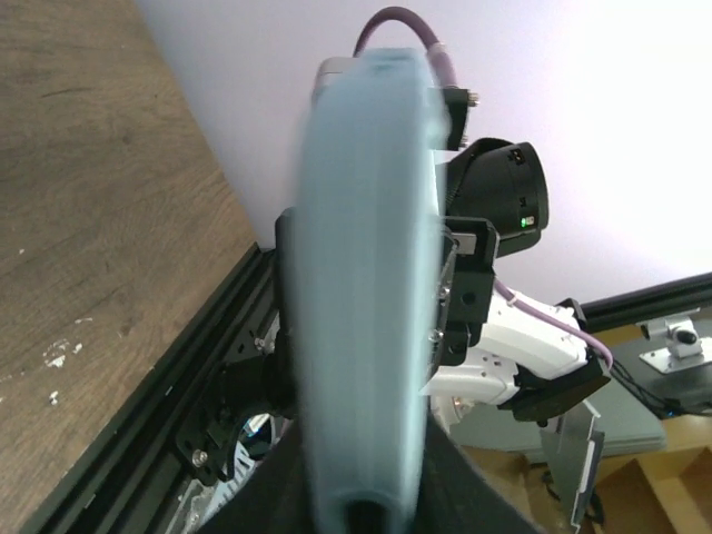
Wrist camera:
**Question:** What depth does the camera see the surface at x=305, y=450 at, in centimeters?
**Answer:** 6.7 centimeters.

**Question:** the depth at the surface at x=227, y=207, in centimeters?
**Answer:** 62.7 centimeters.

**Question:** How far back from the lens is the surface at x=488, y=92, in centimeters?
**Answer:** 60.8 centimeters.

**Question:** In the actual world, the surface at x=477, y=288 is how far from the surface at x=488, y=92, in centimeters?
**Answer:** 49.1 centimeters.

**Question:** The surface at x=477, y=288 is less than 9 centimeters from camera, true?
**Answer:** No.

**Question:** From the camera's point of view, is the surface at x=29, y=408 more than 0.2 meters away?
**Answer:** Yes.

